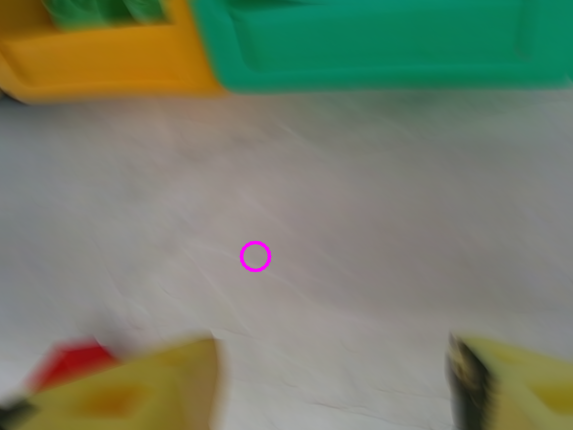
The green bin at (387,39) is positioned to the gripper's right.
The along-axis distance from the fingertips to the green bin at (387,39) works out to 7.0 centimetres.
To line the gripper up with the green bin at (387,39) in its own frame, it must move 6.2 centimetres up.
